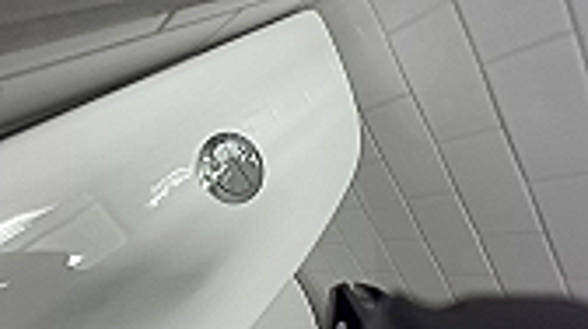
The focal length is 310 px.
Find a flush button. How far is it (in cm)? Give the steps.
Position in the image: (229, 166)
Opposite edges: (197, 168), (264, 168)
Size in the image = 264 - 197 = 67 px
True size ≈ 5.8 cm
Distance from the camera = focal length × true size / size in the image = 310 × 5.8 / 67 = 26.8 cm
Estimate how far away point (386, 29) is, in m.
0.377
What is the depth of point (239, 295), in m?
0.236
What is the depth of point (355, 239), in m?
0.591
